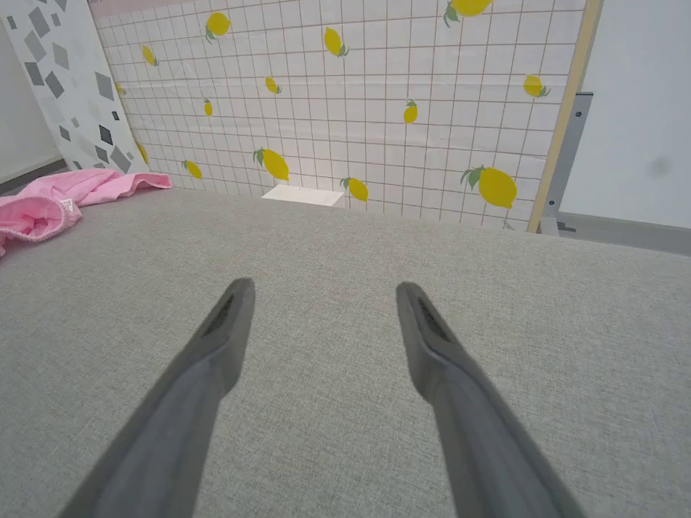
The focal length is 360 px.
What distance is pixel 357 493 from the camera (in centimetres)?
16.7

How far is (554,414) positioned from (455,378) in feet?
0.53

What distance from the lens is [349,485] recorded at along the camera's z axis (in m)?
0.17

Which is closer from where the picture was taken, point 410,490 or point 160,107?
point 410,490

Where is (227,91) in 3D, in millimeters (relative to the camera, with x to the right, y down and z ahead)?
(-292, -416, 864)

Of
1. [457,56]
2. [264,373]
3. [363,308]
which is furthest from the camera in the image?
[457,56]

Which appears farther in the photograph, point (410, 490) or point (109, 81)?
point (109, 81)

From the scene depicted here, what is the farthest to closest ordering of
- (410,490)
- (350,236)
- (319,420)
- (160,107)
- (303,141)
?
(160,107) → (303,141) → (350,236) → (319,420) → (410,490)

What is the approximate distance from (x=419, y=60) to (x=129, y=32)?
76.3 cm

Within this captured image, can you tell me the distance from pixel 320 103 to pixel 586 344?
0.71m

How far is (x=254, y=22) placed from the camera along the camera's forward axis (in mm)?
747

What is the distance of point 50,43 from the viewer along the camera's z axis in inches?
39.32

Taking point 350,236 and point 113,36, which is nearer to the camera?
point 350,236

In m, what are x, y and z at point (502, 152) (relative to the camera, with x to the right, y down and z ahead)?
(0.296, -0.201, 0.703)

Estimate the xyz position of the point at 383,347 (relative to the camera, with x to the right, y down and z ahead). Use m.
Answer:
(0.025, 0.057, 0.235)

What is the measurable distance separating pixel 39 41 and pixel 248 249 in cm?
129.6

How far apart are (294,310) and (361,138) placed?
621mm

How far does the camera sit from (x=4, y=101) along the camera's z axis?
1330 mm

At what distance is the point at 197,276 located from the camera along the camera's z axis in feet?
0.98

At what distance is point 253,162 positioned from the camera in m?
0.95

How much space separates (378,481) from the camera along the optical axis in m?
0.17

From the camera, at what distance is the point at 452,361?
0.08 meters

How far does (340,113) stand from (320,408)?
711 mm
